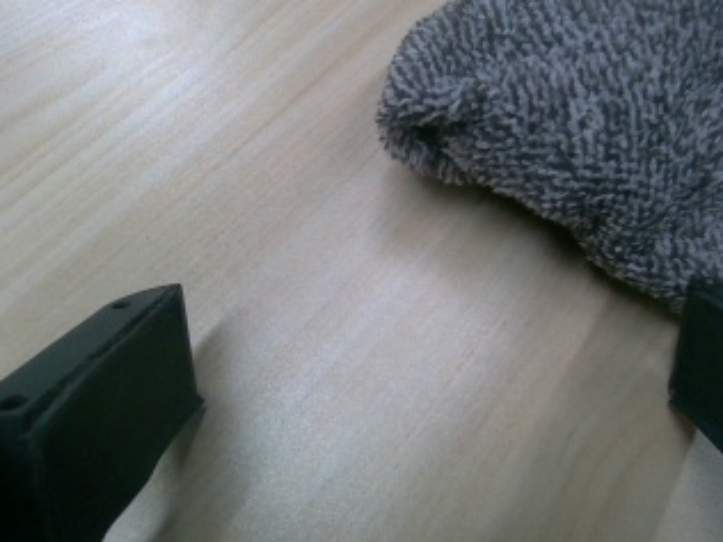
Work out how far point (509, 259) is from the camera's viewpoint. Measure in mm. Looks like 112 mm.
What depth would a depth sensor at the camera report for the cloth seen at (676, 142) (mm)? 87 mm.
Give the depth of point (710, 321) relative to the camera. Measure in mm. Close to 75 mm.
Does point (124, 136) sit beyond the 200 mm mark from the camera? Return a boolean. false
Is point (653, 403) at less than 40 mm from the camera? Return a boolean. false
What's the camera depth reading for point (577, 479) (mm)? About 92 mm.
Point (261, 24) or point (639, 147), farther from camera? Point (261, 24) is more distant.
